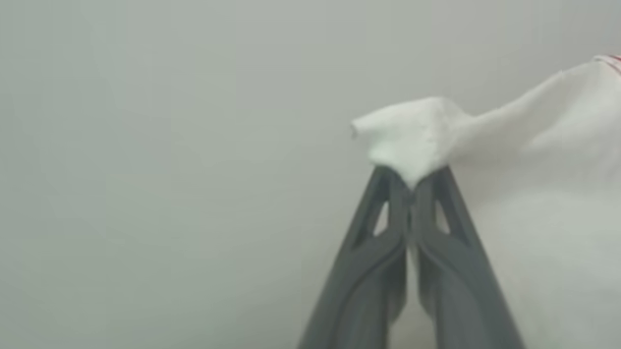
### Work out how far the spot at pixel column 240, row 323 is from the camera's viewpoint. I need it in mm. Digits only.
732

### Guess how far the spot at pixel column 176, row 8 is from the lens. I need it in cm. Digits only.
59.0

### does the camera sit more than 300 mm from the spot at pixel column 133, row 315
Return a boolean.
True

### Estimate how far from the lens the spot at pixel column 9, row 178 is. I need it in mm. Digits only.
660

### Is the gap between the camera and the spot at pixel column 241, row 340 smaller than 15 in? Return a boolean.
False

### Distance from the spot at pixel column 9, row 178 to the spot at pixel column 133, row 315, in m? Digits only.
0.226

